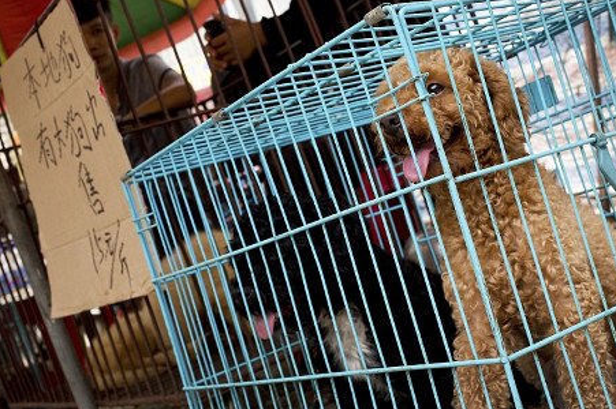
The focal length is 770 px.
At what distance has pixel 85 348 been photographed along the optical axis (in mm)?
3770

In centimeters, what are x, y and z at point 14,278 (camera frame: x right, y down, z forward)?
(-153, 39, 410)

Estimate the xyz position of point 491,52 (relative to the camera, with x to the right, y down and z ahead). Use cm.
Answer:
(54, -45, 223)

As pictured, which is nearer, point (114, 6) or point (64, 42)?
point (64, 42)

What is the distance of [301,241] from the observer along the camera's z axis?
7.37 feet

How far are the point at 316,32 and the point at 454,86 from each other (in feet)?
6.09

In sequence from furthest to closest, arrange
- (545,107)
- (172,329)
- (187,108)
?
(187,108) → (172,329) → (545,107)

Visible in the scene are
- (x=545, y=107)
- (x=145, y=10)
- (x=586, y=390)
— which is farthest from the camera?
(x=145, y=10)

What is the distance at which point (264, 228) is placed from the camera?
7.44ft

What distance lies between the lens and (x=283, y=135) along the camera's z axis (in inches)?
98.1

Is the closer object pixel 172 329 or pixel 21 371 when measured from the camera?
pixel 172 329

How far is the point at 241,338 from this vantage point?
239 cm

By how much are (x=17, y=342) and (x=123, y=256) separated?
1.92 m

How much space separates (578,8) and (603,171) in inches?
22.3

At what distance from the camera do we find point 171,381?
3.20 meters

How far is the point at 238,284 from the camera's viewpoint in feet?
7.75

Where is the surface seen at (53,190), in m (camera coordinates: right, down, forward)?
(-1.01, -0.06, 3.10)

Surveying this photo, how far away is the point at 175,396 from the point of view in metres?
2.98

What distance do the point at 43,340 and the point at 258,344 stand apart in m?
2.04

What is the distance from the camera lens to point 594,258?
178 centimetres

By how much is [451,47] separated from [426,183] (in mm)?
525

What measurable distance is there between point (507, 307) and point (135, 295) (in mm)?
1363

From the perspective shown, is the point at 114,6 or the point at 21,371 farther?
the point at 114,6
